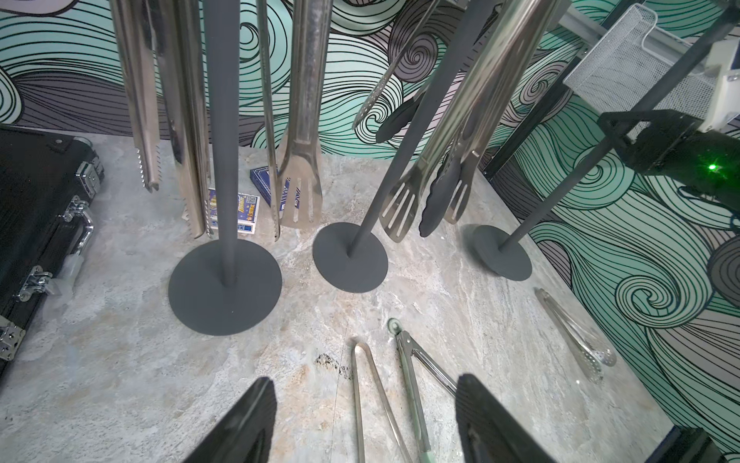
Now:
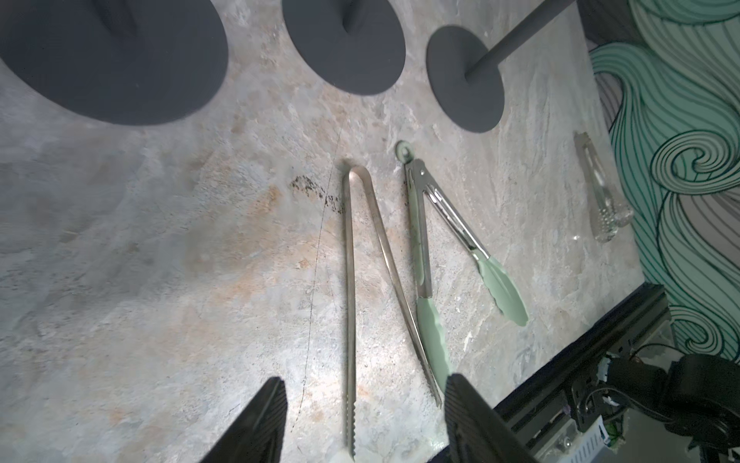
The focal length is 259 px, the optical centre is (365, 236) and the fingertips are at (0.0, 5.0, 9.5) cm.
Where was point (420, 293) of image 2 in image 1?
[421, 447]
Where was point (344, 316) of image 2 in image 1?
out of view
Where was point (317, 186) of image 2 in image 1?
[333, 360]
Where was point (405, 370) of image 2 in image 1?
out of view
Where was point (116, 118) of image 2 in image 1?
[217, 332]
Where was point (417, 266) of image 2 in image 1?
[414, 421]
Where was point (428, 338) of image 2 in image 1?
out of view
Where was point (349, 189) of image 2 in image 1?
[356, 360]
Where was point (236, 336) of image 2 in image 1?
out of view
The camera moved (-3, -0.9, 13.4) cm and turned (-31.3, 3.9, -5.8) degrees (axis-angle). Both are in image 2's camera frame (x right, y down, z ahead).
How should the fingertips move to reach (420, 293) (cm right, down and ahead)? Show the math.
Match in image 1: (421, 447)
Lens distortion: small
With the camera's turn undone = (421, 447) rotated by (31.3, -3.9, 5.8) degrees = (382, 274)
Parallax in x = 382 - 420 = -38 px
Pixels from centre = 382 - 365 = 17 px
Depth = (focal length · move right - pixels from centre · move ahead) / parallax = (259 · (-3) - 17 · 13.4) / (-38) = (-777 - 227.8) / (-38) = -1004.8 / (-38) = 26.4 cm
Right of the camera ≈ 5.6 cm
Down from the camera ≈ 5.4 cm
Offset = (right, down, depth) - fingertips = (5.6, 5.4, 26.4) - (0.0, 5.0, 9.5) = (5.6, 0.4, 16.9) cm
Between the fingers? no
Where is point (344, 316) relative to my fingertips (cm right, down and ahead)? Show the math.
Match in image 1: out of view, so can't triangulate
Estimated depth ≈ 24.7 cm
Right of the camera ≈ -2.0 cm
Down from the camera ≈ 7.2 cm
Offset = (right, down, depth) - fingertips = (-2.0, 7.2, 24.7) - (0.0, 5.0, 9.5) = (-2.0, 2.2, 15.2) cm
Between the fingers? no
